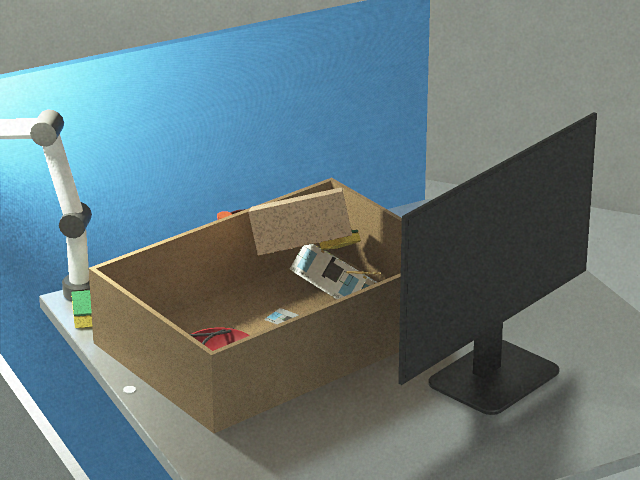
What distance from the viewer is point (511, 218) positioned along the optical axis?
3844 millimetres

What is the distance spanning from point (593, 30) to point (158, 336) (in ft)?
9.144

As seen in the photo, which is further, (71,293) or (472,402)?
(71,293)

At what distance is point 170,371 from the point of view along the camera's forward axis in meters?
3.892

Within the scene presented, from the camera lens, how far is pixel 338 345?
3.958m

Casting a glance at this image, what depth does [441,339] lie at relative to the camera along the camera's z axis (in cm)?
380.4

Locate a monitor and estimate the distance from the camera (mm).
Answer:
(494, 267), 3856 mm

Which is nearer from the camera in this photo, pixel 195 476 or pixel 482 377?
pixel 195 476

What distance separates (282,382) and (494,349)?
1.351ft

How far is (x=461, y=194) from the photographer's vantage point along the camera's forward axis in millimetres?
3694

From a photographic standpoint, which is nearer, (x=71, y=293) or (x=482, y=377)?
(x=482, y=377)

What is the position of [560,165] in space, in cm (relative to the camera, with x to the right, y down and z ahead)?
(44.9, -13.9, 391.0)

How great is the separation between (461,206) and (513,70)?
9.235ft

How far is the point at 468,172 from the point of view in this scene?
6.686 metres

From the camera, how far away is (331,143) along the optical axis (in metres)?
4.777

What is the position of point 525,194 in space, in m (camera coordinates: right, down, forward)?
(0.378, -0.084, 3.852)

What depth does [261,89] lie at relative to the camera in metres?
4.623

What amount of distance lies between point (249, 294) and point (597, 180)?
8.219 ft
